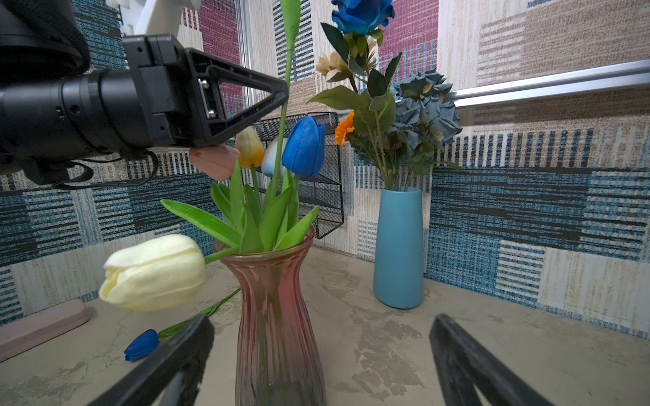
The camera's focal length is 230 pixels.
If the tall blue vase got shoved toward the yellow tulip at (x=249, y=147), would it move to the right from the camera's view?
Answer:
no
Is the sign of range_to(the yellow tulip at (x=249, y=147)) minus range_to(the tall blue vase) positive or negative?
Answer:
negative
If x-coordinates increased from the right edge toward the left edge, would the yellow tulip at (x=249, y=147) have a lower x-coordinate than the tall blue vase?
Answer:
no
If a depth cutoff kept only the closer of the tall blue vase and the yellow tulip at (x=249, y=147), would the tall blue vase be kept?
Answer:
no
